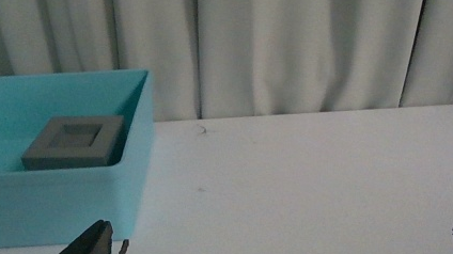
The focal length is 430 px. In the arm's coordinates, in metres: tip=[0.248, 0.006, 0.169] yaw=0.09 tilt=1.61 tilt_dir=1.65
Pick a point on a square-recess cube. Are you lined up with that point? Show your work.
Square-recess cube: pixel (72, 142)
Where the gripper would land if lowered straight down: below the picture
Offset right in the picture ≈ -0.194 m
Offset up in the picture ≈ 0.340 m
Picture right, in the arm's axes = (cos(yaw), sin(yaw)) = (cos(0.09), sin(0.09)) = (0.996, 0.090)
Picture up, in the arm's axes = (-sin(yaw), cos(yaw)) = (-0.090, 0.996)
Move = offset right × picture right + offset up × picture up = -0.194 × (0.996, 0.090) + 0.340 × (-0.090, 0.996) = (-0.224, 0.321) m
Goal = tip + move = (0.248, 0.006) + (-0.224, 0.321) = (0.024, 0.327) m
Length of the move = √((-0.224)² + 0.321²) = 0.391 m
Lined up (within 0.02 m)? 0.391 ≥ 0.02, so no
